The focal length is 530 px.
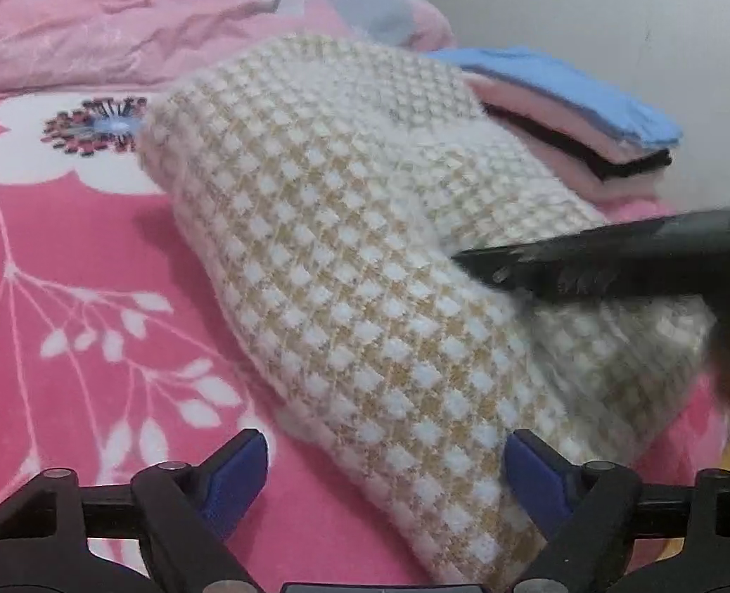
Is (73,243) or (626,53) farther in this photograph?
(626,53)

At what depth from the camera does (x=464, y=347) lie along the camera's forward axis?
16.7 cm

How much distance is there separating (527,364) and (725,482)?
3.75 inches

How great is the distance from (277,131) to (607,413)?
174 millimetres

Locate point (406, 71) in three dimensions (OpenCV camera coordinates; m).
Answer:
(0.025, -0.138, 0.302)

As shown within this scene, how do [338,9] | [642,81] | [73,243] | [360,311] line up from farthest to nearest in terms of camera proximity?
[642,81] > [338,9] > [73,243] > [360,311]

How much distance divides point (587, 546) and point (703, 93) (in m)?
1.477

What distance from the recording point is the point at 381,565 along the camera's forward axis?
15.9 centimetres

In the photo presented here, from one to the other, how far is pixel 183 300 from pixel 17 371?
87 mm

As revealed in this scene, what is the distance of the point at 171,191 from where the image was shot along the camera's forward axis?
23.6cm

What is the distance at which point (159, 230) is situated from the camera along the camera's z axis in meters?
0.283

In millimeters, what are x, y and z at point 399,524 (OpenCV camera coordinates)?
(11, 74, 160)

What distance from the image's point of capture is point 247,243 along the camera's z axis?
7.99 inches

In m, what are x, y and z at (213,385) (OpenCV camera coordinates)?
(-0.061, 0.035, 0.203)

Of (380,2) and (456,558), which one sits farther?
(380,2)

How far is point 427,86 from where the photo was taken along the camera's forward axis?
30.7cm

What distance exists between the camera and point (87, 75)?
42.0 cm

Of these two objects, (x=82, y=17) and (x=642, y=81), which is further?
(x=642, y=81)

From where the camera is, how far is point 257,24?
0.554m

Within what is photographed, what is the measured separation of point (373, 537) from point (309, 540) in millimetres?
22

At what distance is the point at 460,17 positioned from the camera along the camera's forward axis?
1.584 metres

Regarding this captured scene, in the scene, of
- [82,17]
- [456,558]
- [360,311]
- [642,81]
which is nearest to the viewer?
[456,558]

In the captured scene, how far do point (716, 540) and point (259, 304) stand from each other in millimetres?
166
